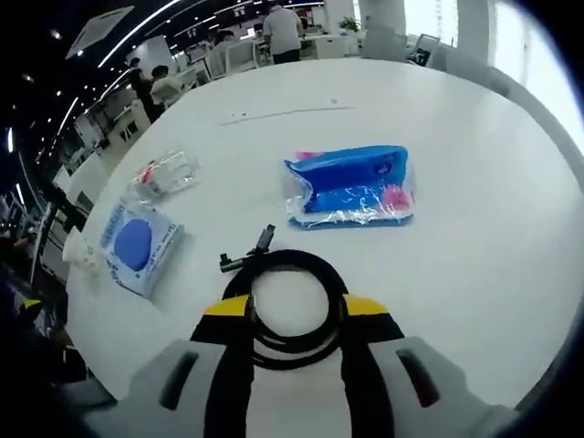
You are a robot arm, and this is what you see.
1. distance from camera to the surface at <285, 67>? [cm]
Approximately 72.5 cm.
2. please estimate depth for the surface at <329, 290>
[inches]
6.8 in.
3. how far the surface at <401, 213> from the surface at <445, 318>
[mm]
137 mm
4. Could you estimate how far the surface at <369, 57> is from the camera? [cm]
132.8 cm from the camera.
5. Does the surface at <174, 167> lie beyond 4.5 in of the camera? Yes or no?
yes
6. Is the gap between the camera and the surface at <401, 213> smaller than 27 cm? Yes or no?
yes
